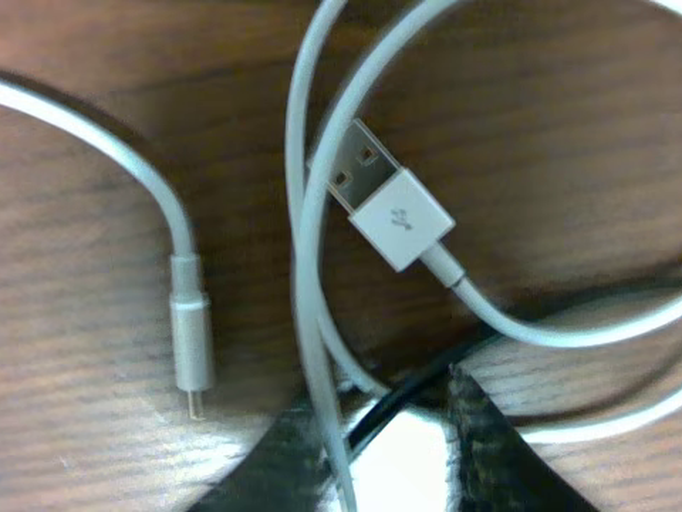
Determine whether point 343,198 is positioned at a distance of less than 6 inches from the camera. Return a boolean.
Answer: True
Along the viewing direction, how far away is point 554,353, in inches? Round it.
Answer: 4
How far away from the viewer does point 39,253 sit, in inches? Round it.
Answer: 4
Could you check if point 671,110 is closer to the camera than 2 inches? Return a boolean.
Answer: False
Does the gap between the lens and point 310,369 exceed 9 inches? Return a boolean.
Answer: False
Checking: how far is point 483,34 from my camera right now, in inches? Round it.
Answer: 3
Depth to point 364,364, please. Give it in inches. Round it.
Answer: 4
